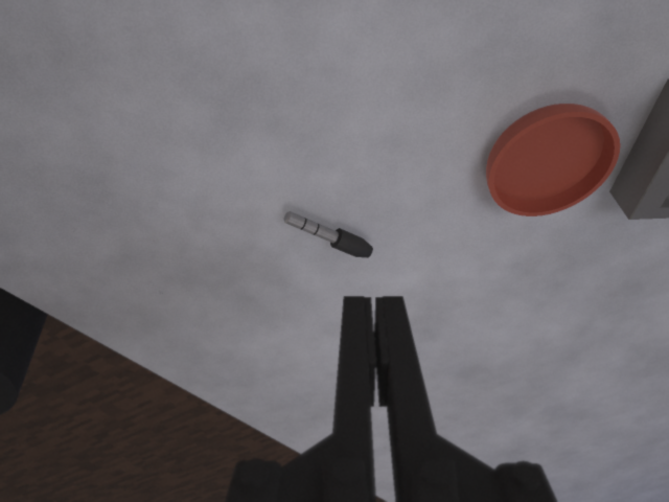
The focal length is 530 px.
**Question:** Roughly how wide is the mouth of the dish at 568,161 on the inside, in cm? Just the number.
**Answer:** 5

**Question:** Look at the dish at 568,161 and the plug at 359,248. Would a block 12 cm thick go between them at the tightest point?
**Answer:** No.

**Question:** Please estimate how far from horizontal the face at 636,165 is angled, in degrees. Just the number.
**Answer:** 90

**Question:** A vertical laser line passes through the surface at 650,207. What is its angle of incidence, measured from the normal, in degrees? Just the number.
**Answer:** 0

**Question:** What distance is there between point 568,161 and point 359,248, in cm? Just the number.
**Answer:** 11

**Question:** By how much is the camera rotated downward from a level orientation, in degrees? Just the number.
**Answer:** 44

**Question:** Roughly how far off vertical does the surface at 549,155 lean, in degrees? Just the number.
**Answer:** 90

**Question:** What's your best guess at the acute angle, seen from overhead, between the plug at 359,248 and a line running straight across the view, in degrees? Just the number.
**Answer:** 34

